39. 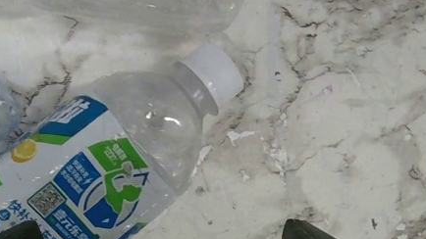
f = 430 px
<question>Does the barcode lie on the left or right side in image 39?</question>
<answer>Left</answer>
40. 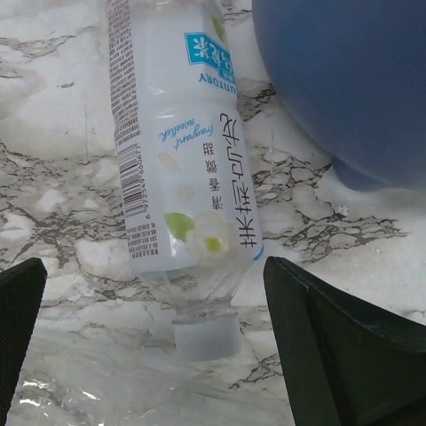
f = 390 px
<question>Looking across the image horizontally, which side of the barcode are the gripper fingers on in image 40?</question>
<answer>Right</answer>
